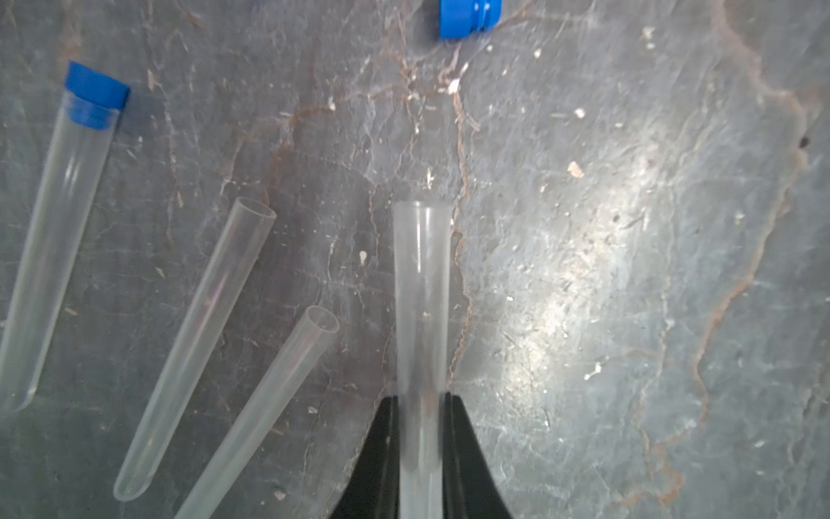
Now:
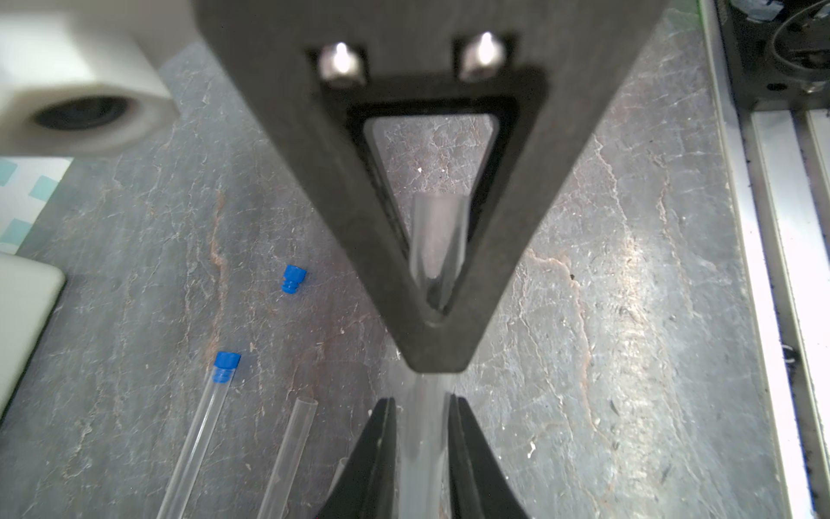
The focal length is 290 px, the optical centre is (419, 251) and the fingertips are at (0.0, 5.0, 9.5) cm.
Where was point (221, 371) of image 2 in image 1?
[86, 105]
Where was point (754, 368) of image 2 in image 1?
out of view
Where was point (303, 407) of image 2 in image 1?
[248, 217]
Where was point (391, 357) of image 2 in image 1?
[415, 180]
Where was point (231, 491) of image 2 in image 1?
[136, 296]
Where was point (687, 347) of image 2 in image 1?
out of view
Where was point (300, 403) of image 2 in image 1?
[243, 209]
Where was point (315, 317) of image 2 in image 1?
[280, 59]
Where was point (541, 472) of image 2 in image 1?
[594, 399]
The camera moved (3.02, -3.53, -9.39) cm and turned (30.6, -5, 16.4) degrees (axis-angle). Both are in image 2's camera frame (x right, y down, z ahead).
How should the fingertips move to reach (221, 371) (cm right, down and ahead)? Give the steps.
Same point in image 1: (86, 105)
Lens distortion: small
Without the rotation = (86, 105) rotated by (-30.6, 5, -16.4) degrees = (144, 357)
Disparity in x = 144 − 221 = -77 px
Pixels from centre = 144 − 419 = -275 px
Depth = (focal length × move right − pixels from centre × move ahead) ÷ disparity = (290 × 3.02 − (-275) × (-9.39)) ÷ (-77) = (875.8 − 2582.25) ÷ (-77) = -1706.45 ÷ (-77) = 22.2 cm
Right of the camera ≈ -15.2 cm
Down from the camera ≈ 8.5 cm
From the fingertips = (right, down, depth) − fingertips = (-15.2, 8.5, 22.2) − (0.0, 5.0, 9.5) = (-15.2, 3.5, 12.7) cm
Would the fingertips close on that exact spot? no
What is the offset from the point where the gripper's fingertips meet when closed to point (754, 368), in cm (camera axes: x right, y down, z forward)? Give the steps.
Same point in image 1: out of view, so can't triangulate
Depth ≈ 16.0 cm
Right of the camera ≈ 18.5 cm
Down from the camera ≈ 6.1 cm
From the fingertips = (right, down, depth) − fingertips = (18.5, 6.1, 16.0) − (0.0, 5.0, 9.5) = (18.5, 1.1, 6.5) cm
Would the fingertips close on that exact spot? no
